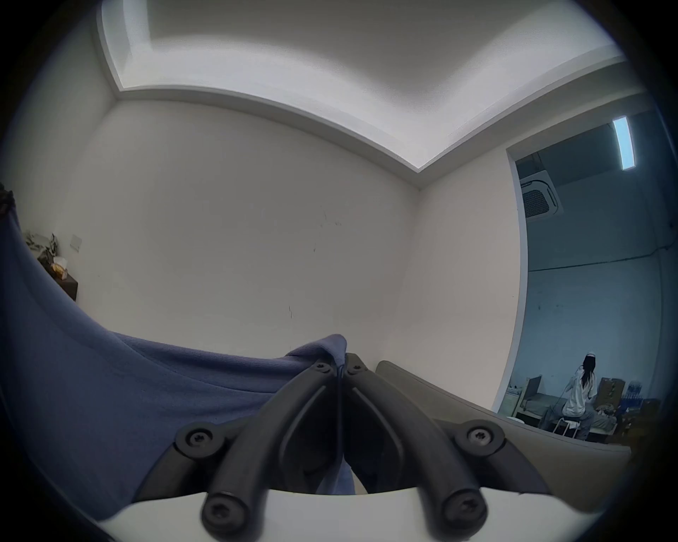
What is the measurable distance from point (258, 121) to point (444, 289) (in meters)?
1.677

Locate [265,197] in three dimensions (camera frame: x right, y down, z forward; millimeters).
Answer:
(-441, -448, 1112)

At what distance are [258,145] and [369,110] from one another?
90.0 centimetres

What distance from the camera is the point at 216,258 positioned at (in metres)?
0.990

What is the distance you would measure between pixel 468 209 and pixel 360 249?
726 mm

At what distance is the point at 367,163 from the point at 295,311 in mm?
1187

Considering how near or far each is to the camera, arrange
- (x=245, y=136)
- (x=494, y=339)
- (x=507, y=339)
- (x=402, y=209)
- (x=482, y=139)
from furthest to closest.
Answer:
1. (x=402, y=209)
2. (x=245, y=136)
3. (x=482, y=139)
4. (x=494, y=339)
5. (x=507, y=339)

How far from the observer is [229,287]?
1.005 m

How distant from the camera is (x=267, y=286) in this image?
107.8 centimetres

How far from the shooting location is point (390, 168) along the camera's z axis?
142.8 centimetres

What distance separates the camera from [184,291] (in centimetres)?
91.0

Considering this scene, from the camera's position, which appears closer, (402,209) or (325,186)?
(325,186)

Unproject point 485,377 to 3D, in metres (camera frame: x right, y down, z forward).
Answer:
(0.603, 0.434, 0.609)

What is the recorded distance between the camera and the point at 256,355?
3.345 feet

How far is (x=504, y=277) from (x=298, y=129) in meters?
1.569

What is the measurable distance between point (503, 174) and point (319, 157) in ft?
3.842

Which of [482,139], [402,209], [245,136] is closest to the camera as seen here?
[482,139]

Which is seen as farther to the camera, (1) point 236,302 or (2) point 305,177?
(2) point 305,177

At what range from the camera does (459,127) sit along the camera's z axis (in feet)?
3.389

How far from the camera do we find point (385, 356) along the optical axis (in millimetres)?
1271

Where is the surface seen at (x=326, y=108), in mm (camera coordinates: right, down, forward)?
(-93, -1270, 1233)

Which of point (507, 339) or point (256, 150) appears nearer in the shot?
point (507, 339)

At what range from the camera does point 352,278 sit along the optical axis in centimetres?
125.6
